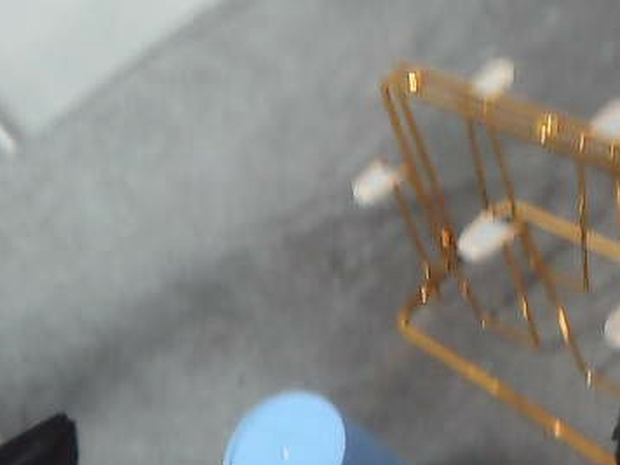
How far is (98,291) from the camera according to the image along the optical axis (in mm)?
679

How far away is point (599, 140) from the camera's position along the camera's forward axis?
338 mm

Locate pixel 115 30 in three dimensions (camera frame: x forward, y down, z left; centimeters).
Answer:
(146.0, -36.8, 35.2)

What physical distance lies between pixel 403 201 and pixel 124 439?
272 mm

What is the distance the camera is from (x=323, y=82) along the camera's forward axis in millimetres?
760

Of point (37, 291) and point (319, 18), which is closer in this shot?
point (37, 291)

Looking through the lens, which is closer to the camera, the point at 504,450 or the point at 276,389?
the point at 504,450

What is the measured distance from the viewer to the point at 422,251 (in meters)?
0.562

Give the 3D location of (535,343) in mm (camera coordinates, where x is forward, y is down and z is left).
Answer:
(483, 70, -141)

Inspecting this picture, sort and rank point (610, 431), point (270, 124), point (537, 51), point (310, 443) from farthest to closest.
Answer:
1. point (270, 124)
2. point (537, 51)
3. point (610, 431)
4. point (310, 443)

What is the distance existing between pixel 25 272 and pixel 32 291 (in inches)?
1.25

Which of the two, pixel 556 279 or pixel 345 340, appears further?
pixel 345 340

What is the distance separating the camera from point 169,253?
2.221ft

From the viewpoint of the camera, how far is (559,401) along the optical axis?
45.3 centimetres

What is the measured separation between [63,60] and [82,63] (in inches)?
1.38

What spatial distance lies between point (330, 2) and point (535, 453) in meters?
0.575

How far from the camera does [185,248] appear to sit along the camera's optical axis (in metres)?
0.674

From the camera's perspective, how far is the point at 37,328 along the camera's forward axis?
26.62 inches

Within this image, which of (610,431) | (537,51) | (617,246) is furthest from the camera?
(537,51)

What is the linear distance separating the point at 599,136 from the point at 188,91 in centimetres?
57.4

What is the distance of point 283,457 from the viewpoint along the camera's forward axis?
0.334 m

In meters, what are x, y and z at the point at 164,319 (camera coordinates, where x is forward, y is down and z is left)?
(0.625, 0.069, 0.115)

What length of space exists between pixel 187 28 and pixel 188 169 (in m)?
0.268
